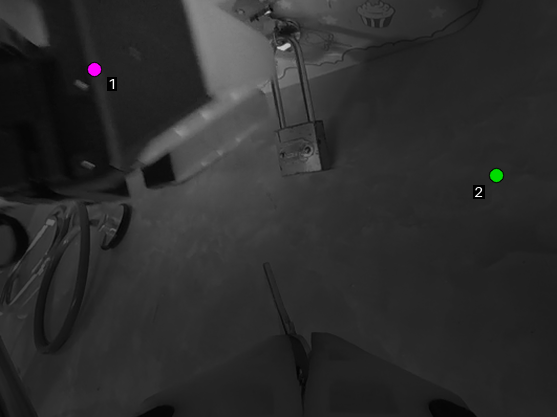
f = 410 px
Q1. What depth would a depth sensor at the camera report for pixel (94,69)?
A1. 12.3 cm.

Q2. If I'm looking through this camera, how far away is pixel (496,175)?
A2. 15.0 cm.

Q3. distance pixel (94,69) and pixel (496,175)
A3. 14.3 cm.

